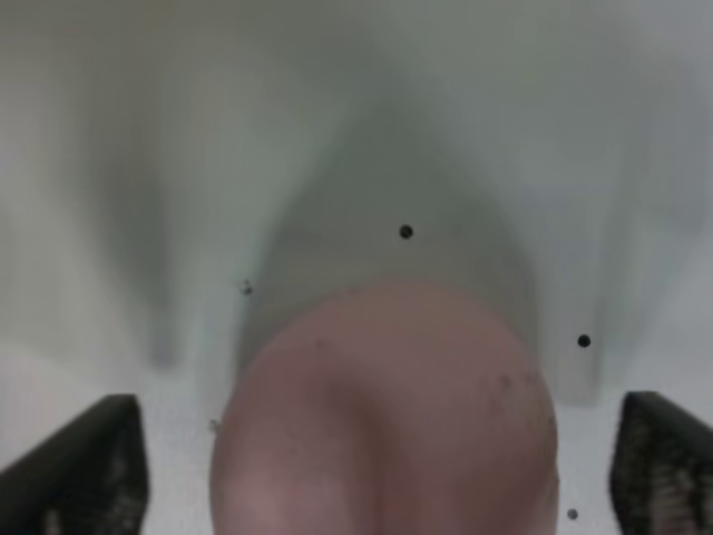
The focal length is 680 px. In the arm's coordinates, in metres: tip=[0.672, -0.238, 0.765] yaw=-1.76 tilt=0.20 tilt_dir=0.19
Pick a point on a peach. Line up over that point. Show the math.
Peach: at (384, 412)
Spot straight below the gripper: (372, 437)
Offset right in the image ≈ 0.002 m
Offset up in the image ≈ 0.010 m
Image right, in the arm's axes = (cos(yaw), sin(yaw)) = (cos(-1.76), sin(-1.76)) = (-0.188, -0.982)
Image up, in the arm's axes = (-sin(yaw), cos(yaw)) = (0.982, -0.188)
Move = offset right × image right + offset up × image up = 0.002 × (-0.188, -0.982) + 0.010 × (0.982, -0.188) = (0.009, -0.004) m
New position = tip + move = (0.672, -0.238) + (0.009, -0.004) = (0.681, -0.242) m
Length of the move = √(0.009² + (-0.004)²) = 0.010 m
Lined up already (within 0.02 m)? 0.010 < 0.02, so yes
